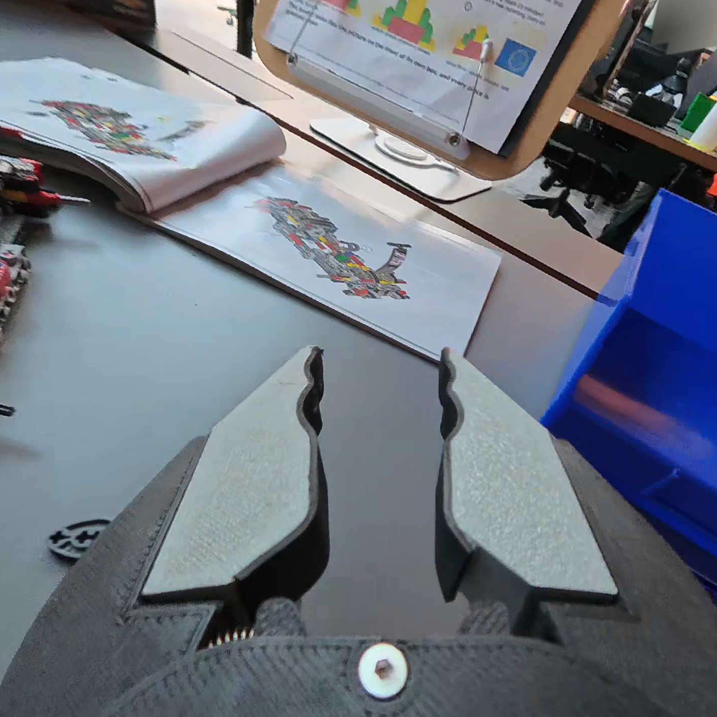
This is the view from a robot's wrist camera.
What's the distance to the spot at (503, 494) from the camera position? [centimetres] It's roughly 7.5 centimetres from the lens.
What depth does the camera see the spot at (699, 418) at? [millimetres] Somewhere near 300 millimetres.
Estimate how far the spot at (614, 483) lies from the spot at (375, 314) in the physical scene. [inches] Just about 7.2 inches.
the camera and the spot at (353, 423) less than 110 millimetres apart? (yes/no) no
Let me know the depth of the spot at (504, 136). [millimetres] I'd say 404 millimetres.
